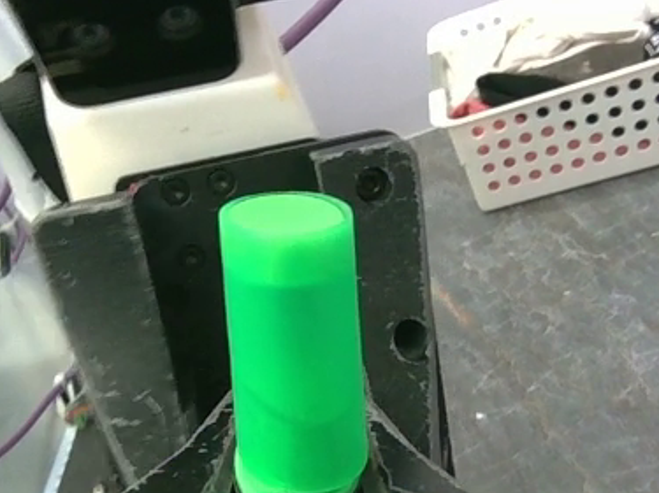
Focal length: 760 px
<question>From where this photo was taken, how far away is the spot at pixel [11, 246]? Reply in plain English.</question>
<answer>842 mm from the camera.</answer>
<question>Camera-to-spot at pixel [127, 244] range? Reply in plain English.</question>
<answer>150 mm from the camera.</answer>
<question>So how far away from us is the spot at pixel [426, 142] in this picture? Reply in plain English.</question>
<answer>Roughly 709 mm.</answer>
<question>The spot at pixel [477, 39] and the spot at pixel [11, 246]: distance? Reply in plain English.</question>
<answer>It's about 547 mm.</answer>
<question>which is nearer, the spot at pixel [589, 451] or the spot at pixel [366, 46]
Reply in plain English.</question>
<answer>That would be the spot at pixel [589, 451].</answer>
